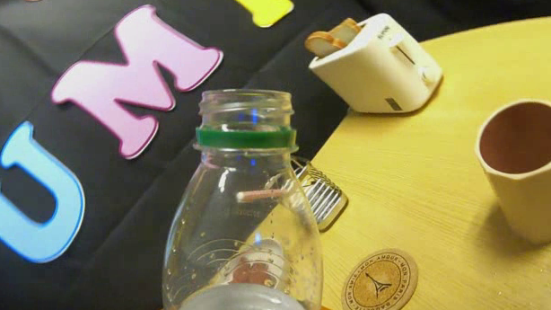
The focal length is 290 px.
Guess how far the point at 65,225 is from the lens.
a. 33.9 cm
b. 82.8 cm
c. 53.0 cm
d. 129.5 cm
c
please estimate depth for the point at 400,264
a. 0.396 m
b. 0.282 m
b
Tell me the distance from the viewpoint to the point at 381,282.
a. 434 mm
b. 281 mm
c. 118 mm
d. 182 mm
b
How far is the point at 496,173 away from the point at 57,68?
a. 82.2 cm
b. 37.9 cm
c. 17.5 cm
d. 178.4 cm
a
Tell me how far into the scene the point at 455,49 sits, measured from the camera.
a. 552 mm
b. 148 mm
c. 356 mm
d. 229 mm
a
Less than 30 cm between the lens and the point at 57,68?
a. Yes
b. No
b
